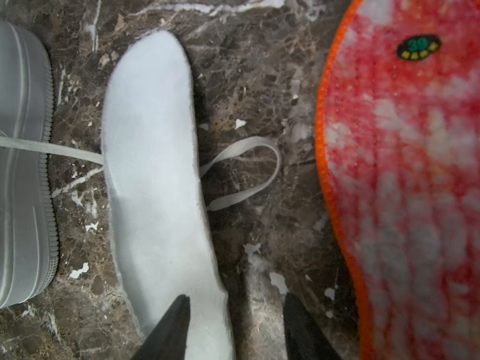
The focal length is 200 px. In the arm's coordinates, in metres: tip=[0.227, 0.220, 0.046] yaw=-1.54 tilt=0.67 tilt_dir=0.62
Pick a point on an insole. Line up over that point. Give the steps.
Insole: at (421, 111)
Where the gripper would land: (259, 275)
Gap right in the image ≈ 0.080 m
Gap up in the image ≈ 0.082 m
Image right, in the arm's axes = (cos(yaw), sin(yaw)) = (cos(-1.54), sin(-1.54)) = (0.031, -1.000)
Image up, in the arm's axes = (-sin(yaw), cos(yaw)) = (1.000, 0.031)
Move = gap right × image right + gap up × image up = 0.080 × (0.031, -1.000) + 0.082 × (1.000, 0.031) = (0.084, -0.077) m
New position = tip + move = (0.227, 0.220) + (0.084, -0.077) = (0.311, 0.143) m
Distance to move = √(0.084² + (-0.077)²) = 0.114 m
Lined up before moving (within 0.02 m)? 0.114 ≥ 0.02, so no
